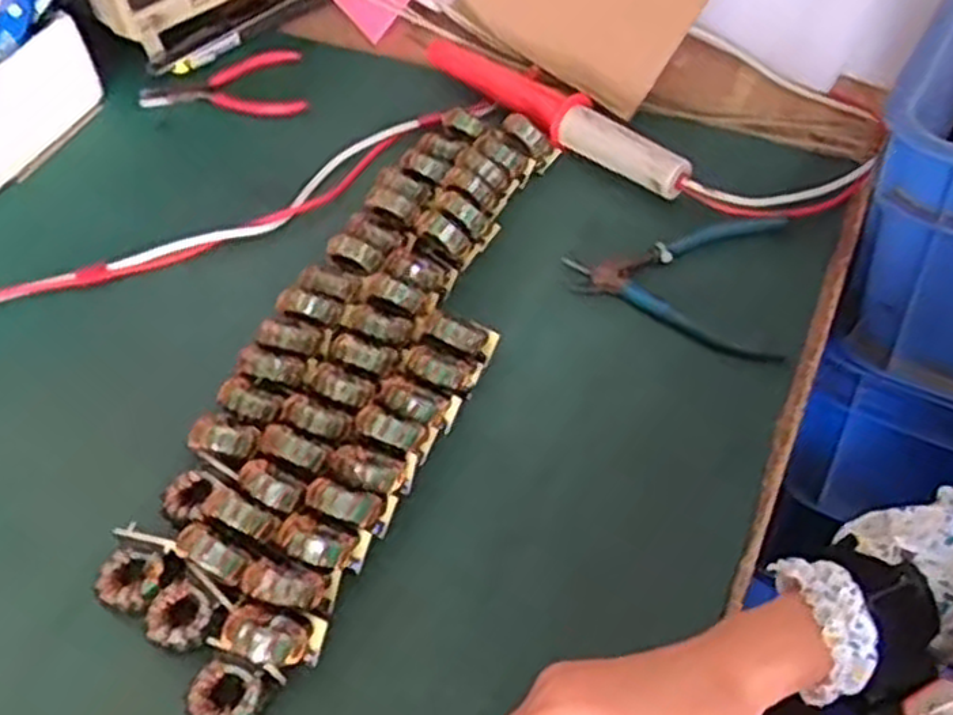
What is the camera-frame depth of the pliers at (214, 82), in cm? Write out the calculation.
Opposite edges: (138, 102), (308, 102)
Physical size parallel to the image plane ~ 13.5 cm
Size in pixels = 308 - 138 = 170 px
Focal length ~ 950 px
Distance = focal length * physical size / size in pixels = 950 * 13.5 / 170 = 75.4 cm
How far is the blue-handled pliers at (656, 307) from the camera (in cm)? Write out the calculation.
Opposite edges: (562, 258), (785, 359)
Physical size parallel to the image plane ~ 16.0 cm
Size in pixels = sqrt((785 - 562)**2 + (359 - 258)**2) = 245 px
Distance = focal length * physical size / size in pixels = 950 * 16.0 / 245 = 62.0 cm
